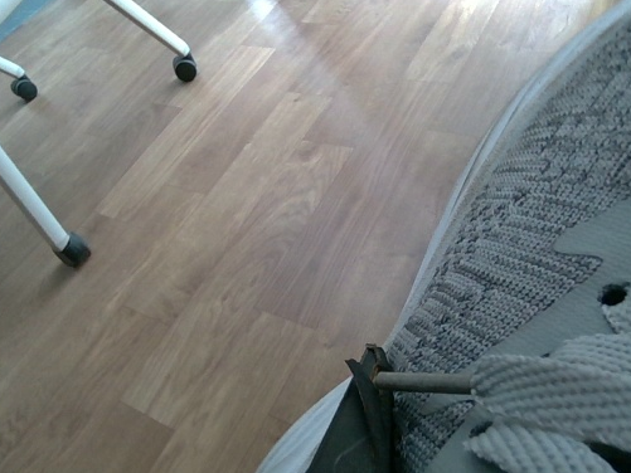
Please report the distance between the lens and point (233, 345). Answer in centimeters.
72.2
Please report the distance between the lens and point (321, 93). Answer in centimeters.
101.7
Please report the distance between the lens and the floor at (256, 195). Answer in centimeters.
89.9
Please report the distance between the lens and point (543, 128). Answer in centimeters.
10.5
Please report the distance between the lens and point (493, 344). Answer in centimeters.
7.8
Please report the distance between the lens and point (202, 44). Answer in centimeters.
130.0
